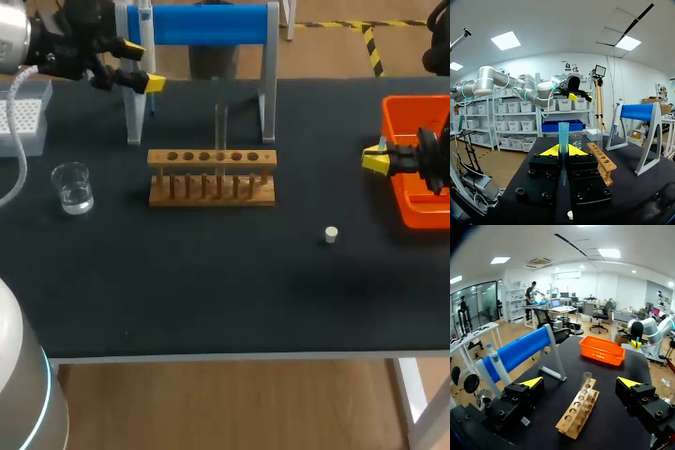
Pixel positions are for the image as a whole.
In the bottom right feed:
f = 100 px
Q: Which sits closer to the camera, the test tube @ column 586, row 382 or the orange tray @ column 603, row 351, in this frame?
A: the test tube
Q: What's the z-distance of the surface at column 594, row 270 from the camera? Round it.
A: 4.2m
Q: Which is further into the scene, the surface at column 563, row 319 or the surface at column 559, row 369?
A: the surface at column 563, row 319
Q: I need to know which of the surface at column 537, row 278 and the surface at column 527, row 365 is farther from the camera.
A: the surface at column 537, row 278
